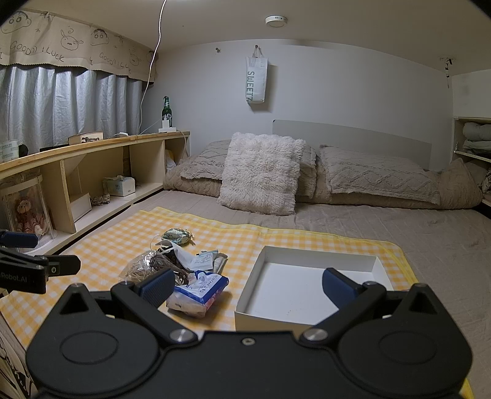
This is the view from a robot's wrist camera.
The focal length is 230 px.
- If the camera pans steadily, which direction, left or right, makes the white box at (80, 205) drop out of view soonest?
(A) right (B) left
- (A) right
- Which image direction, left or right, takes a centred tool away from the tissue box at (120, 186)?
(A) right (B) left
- (A) right
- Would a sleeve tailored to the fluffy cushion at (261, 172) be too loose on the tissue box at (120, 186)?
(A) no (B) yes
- (B) yes
